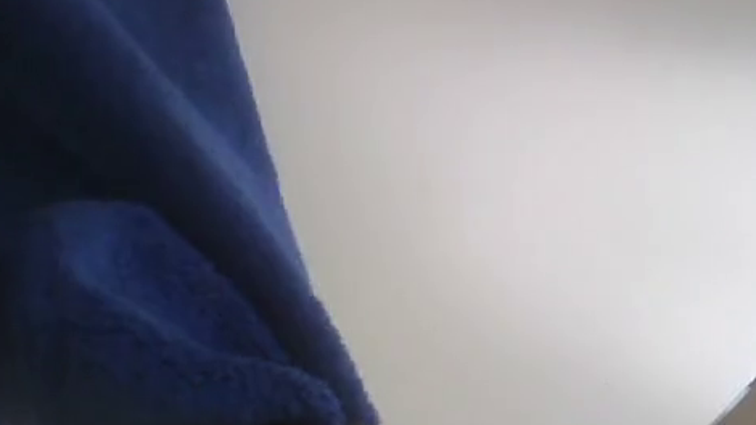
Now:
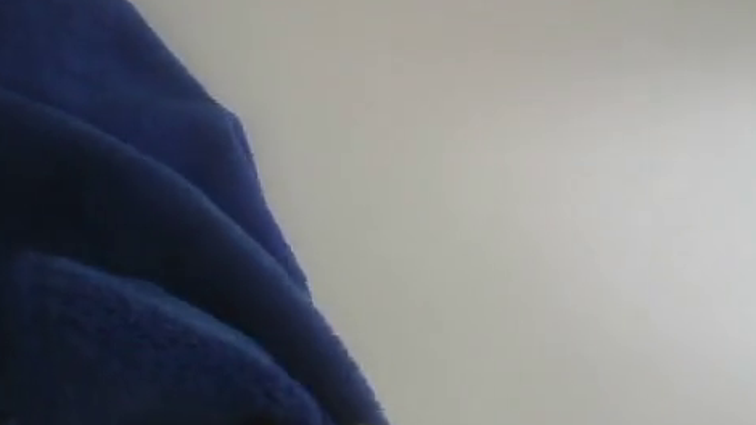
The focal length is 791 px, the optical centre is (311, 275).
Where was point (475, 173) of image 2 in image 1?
[434, 99]
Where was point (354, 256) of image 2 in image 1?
[316, 155]
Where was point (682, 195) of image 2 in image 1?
[587, 157]
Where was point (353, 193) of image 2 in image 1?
[328, 95]
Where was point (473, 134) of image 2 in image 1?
[441, 62]
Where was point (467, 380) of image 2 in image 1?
[383, 287]
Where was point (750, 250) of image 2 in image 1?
[622, 215]
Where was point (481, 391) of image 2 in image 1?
[392, 298]
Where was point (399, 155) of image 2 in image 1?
[376, 67]
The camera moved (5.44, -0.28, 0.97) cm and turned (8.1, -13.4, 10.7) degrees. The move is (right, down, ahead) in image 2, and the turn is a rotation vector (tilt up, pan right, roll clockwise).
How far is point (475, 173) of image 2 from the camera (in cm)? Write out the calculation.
Match in image 1: (434, 99)
Lens distortion: small
Corrected for the turn = (434, 99) rotated by (-8.1, 13.4, -10.7) degrees = (601, 168)
Disparity in x = 601 − 475 = 126 px
Pixels from centre = 601 − 311 = 290 px
Depth = (focal length × move right − pixels from centre × move ahead) ÷ disparity = (791 × 5.44 − 290 × 0.97) ÷ 126 = (4303.04 − 281.3) ÷ 126 = 4021.74 ÷ 126 = 31.9 cm
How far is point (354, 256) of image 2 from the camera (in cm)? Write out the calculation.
Match in image 1: (316, 155)
Lens distortion: small
Corrected for the turn = (316, 155) rotated by (-8.1, 13.4, -10.7) degrees = (490, 250)
Disparity in x = 490 − 354 = 136 px
Pixels from centre = 490 − 311 = 179 px
Depth = (focal length × move right − pixels from centre × move ahead) ÷ disparity = (791 × 5.44 − 179 × 0.97) ÷ 136 = (4303.04 − 173.63) ÷ 136 = 4129.41 ÷ 136 = 30.4 cm
